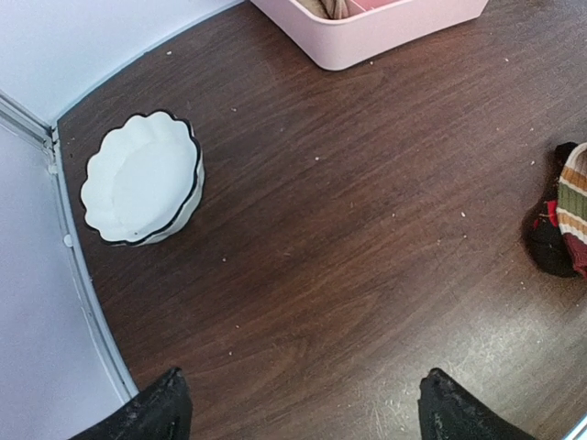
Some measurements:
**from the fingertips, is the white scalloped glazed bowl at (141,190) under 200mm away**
No

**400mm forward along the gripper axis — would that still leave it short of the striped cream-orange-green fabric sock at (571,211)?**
No

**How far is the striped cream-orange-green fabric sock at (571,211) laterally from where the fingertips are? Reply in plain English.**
The side offset from the fingertips to the striped cream-orange-green fabric sock at (571,211) works out to 0.290m right.

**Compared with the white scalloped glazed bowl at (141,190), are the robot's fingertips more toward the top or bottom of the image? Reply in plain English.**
The robot's fingertips are closer to the bottom edge than the white scalloped glazed bowl at (141,190).

